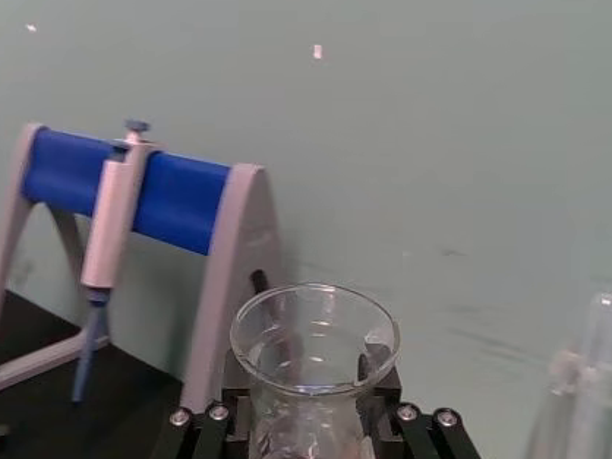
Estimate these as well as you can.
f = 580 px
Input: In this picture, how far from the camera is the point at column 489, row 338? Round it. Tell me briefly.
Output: Approximately 43 cm.
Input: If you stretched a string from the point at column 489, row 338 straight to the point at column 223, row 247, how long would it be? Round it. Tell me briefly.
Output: About 20 cm.
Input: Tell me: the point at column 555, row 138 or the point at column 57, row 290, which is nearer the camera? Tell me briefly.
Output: Should be the point at column 555, row 138.
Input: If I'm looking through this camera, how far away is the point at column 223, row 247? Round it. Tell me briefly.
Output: 41 cm from the camera.
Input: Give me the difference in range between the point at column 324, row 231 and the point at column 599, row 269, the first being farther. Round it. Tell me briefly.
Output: Around 12 cm, I think.
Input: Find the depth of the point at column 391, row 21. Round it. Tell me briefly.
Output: Close to 42 cm.
